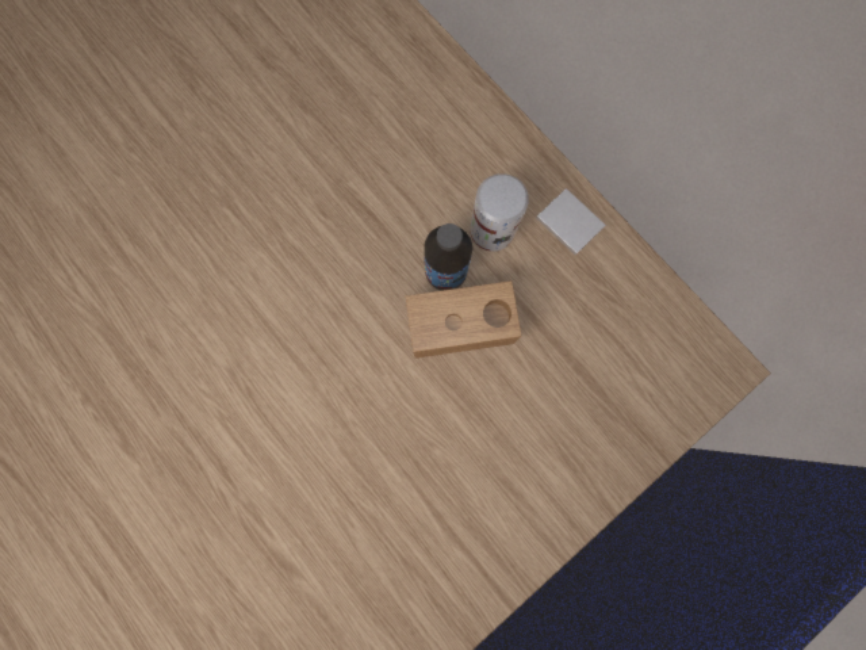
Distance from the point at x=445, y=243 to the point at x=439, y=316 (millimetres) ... 106 mm
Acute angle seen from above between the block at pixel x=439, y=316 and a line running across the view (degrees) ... 8°
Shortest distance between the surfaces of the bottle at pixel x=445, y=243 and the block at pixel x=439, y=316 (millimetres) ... 15 mm
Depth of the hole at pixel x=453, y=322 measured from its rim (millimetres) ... 11 mm
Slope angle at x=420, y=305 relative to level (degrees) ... 0°
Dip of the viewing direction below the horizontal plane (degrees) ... 80°
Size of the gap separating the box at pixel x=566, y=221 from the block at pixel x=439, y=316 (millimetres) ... 115 mm
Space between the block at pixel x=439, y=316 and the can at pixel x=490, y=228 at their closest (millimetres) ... 63 mm
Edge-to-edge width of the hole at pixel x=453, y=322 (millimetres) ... 23 mm
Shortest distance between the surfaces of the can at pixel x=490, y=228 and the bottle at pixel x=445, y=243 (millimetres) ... 27 mm
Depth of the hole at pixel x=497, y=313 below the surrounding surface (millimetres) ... 27 mm
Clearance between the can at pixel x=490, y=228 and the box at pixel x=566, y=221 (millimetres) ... 35 mm
